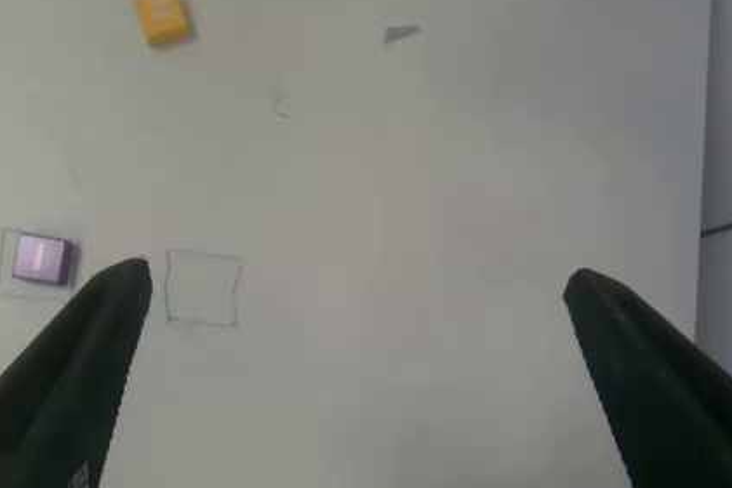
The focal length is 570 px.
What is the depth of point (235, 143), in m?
0.392
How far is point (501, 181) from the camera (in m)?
0.407
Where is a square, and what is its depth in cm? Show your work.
Location: (204, 273)
Opposite edges: (165, 285), (234, 290)
Size in the image = √((234 − 165)² + (290 − 285)²) = 69 px
Actual size ≈ 4.7 cm
Depth = focal length × actual size / size in the image = 570 × 4.7 / 69 = 38.8 cm
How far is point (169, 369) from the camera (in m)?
0.379
